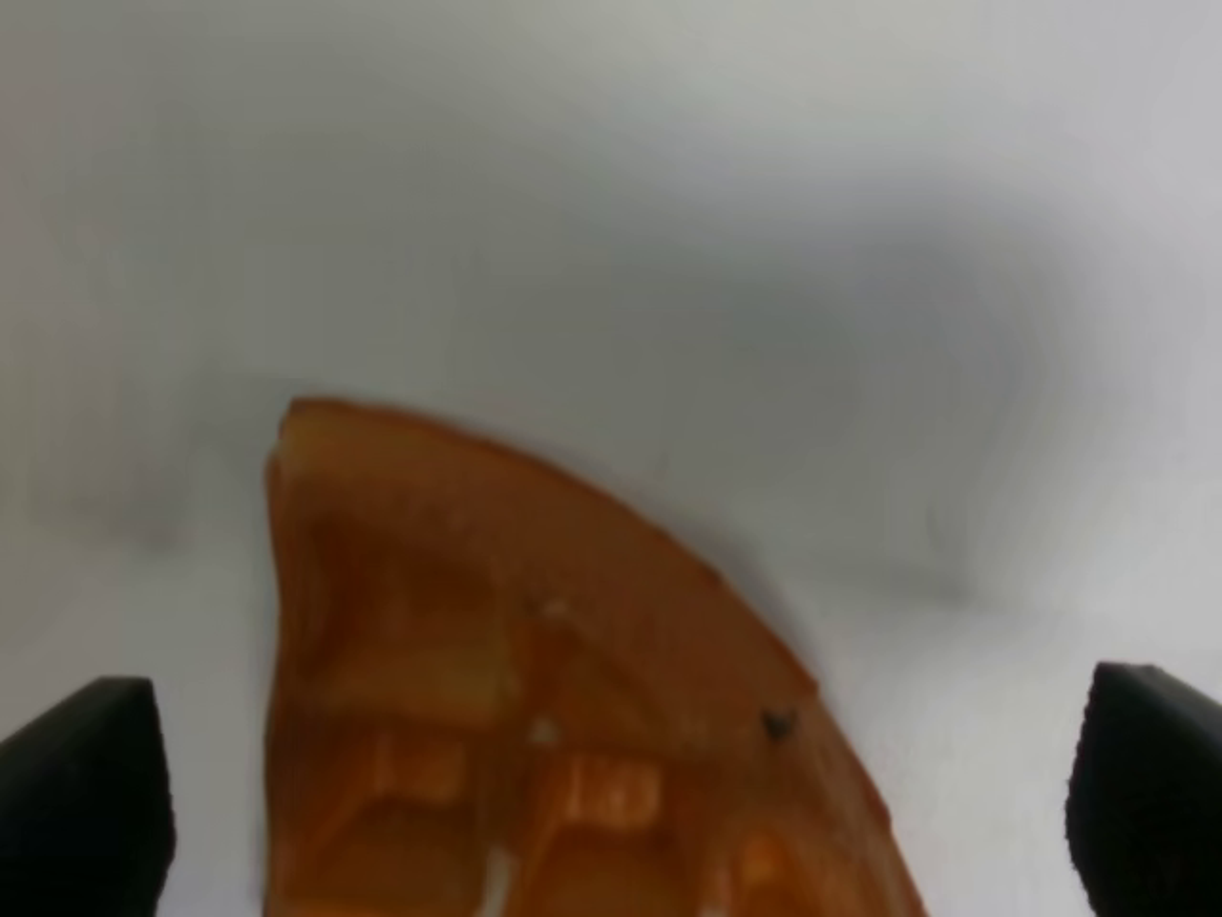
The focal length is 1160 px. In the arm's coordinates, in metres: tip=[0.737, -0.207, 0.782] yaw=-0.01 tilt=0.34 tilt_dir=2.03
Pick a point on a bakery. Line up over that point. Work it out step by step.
Bakery: at (556, 709)
Spot straight below the gripper: (638, 749)
Error right in the picture ≈ -0.008 m
Error up in the picture ≈ 0.005 m
Picture right, in the arm's axes = (cos(yaw), sin(yaw)) = (cos(-0.01), sin(-0.01)) = (1.000, -0.010)
Picture up, in the arm's axes = (-sin(yaw), cos(yaw)) = (0.010, 1.000)
Move = error right · picture right + error up · picture up = -0.008 · (1.000, -0.010) + 0.005 · (0.010, 1.000) = (-0.008, 0.005) m
New position = tip + move = (0.737, -0.207) + (-0.008, 0.005) = (0.729, -0.202) m
Length of the move = √((-0.008)² + 0.005²) = 0.009 m
Lined up already (within 0.02 m)? 0.009 < 0.02, so yes
